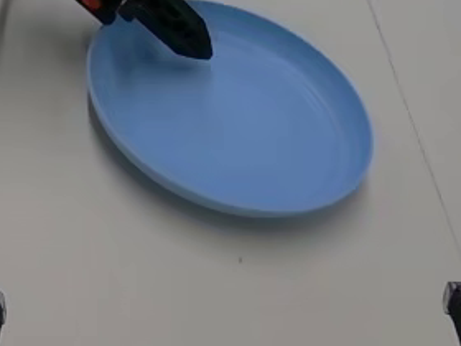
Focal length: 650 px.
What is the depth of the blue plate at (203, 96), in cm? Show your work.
True size ≈ 18.5 cm
Opposite edges: (93, 42), (362, 176)
Apparent size = sqrt((362 - 93)^2 + (176 - 42)^2) = 301 px
Distance from the camera = focal length * true size / apparent size = 650 * 18.5 / 301 = 40.0 cm
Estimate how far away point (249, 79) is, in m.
0.447
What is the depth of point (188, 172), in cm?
37.9
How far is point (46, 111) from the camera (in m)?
0.387
